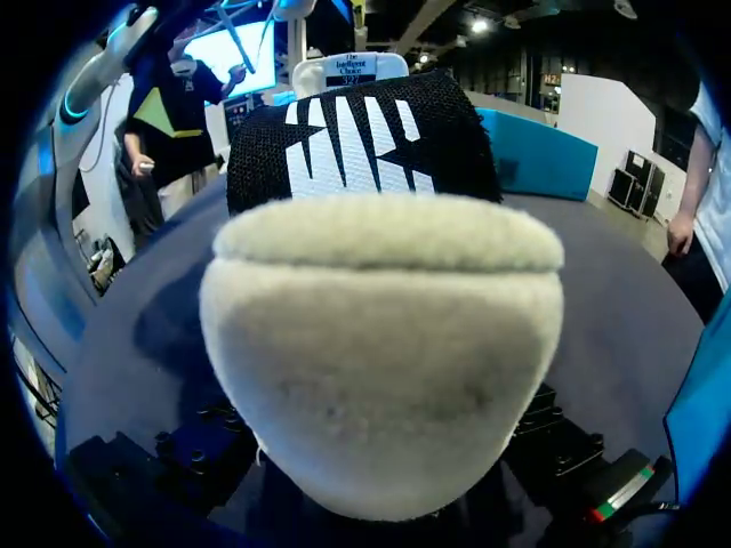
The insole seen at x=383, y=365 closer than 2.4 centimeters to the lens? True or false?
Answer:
false
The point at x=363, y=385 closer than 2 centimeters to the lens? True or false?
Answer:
false
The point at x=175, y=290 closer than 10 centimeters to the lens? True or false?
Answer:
false
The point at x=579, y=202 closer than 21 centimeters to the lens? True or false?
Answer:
false
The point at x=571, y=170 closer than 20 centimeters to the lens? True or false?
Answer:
false
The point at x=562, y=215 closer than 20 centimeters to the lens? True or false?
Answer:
false
